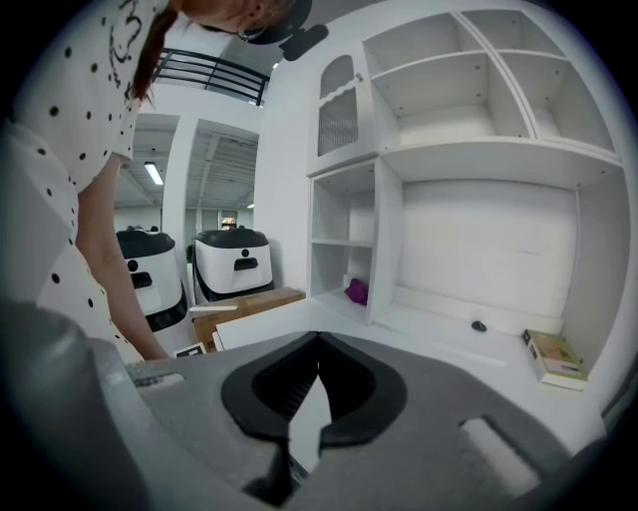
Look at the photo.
* **the surface at 296,252 z distance from camera:** 1.051 m
* **the box stand white machines at 234,261 z-depth:** 0.871 m
* **Euclidean the surface at 406,209–the box stand white machines at 234,261:** 0.964 m
* **the surface at 406,209 depth from viewpoint:** 0.531 m
* **spatial distance the surface at 414,349 to the surface at 434,259:** 0.329 m
* **depth difference (the surface at 435,227 farther than the surface at 414,349):** 0.157 m
* **the surface at 379,324 depth from viewpoint:** 0.422 m
